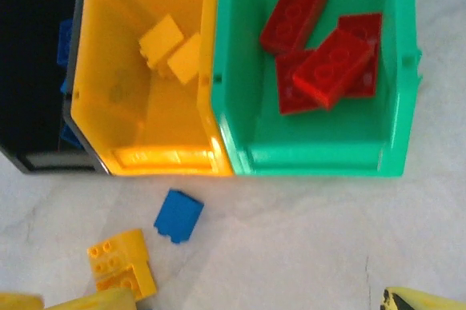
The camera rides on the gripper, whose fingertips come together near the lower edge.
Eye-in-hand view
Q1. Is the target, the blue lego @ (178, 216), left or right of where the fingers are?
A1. Confirmed: left.

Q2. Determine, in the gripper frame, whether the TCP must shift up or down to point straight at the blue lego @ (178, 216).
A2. It's down in the gripper's frame.

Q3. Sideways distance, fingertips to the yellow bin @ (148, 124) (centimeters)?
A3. 10.5 cm left or so.

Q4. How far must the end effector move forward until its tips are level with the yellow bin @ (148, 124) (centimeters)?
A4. Around 23.7 cm to go.

